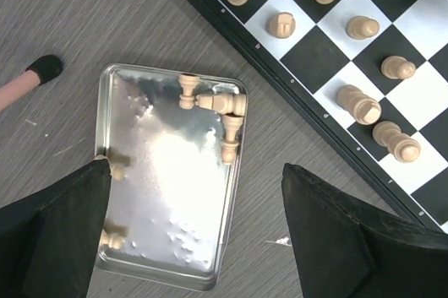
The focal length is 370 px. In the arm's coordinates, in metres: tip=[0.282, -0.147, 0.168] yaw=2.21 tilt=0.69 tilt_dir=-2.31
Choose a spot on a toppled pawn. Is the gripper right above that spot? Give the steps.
Toppled pawn: pixel (222, 102)
Going straight down, the gripper lands at: (223, 113)
Error right in the image ≈ -0.001 m
Error up in the image ≈ 0.009 m
Image right, in the arm's axes = (cos(yaw), sin(yaw)) = (cos(2.21), sin(2.21)) = (-0.597, 0.803)
Image up, in the arm's axes = (-sin(yaw), cos(yaw)) = (-0.803, -0.597)
Move = error right * image right + error up * image up = -0.001 * (-0.597, 0.803) + 0.009 * (-0.803, -0.597) = (-0.007, -0.006) m
New position = tip + move = (0.282, -0.147) + (-0.007, -0.006) = (0.275, -0.153) m
Length of the move = sqrt((-0.007)^2 + (-0.006)^2) = 0.009 m
Lined up (within 0.02 m)? 0.009 < 0.02, so yes
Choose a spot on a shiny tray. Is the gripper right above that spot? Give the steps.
Shiny tray: pixel (172, 194)
Going straight down, the gripper lands at: (223, 113)
Error right in the image ≈ -0.044 m
Error up in the image ≈ -0.077 m
Image right, in the arm's axes = (cos(yaw), sin(yaw)) = (cos(2.21), sin(2.21)) = (-0.597, 0.803)
Image up, in the arm's axes = (-sin(yaw), cos(yaw)) = (-0.803, -0.597)
Move = error right * image right + error up * image up = -0.044 * (-0.597, 0.803) + (-0.077) * (-0.803, -0.597) = (0.088, 0.011) m
New position = tip + move = (0.282, -0.147) + (0.088, 0.011) = (0.370, -0.136) m
Length of the move = sqrt(0.088^2 + 0.011^2) = 0.089 m
Lined up (within 0.02 m)? 0.089 >= 0.02, so no
